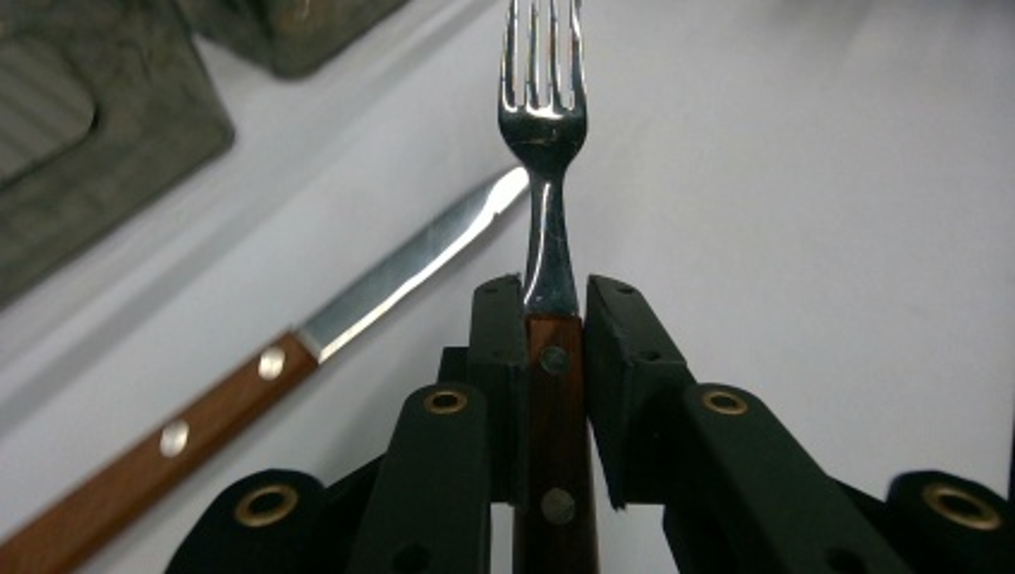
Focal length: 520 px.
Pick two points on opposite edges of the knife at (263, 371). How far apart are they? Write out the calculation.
Physical span ≈ 1.2 cm
Endpoints: (252, 357), (281, 396)
Span in pixels = √((281 - 252)² + (396 - 357)²) = 49 px
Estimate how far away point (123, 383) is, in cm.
13.9
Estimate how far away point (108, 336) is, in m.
0.145
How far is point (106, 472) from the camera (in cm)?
11.6
